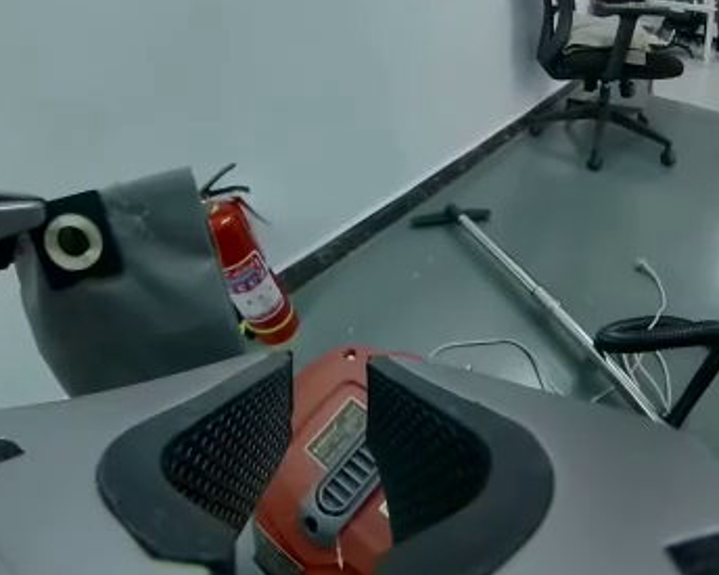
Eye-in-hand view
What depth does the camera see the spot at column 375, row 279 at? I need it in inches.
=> The spot at column 375, row 279 sits about 37.9 inches away.
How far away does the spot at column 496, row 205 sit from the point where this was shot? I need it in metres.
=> About 1.073 metres from the camera.
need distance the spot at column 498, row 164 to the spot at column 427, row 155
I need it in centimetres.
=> It's about 39.9 centimetres.
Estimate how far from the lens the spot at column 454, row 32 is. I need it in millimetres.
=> 818 millimetres from the camera.
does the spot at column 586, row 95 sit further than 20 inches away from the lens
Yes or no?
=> Yes
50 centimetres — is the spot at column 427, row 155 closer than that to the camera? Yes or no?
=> No
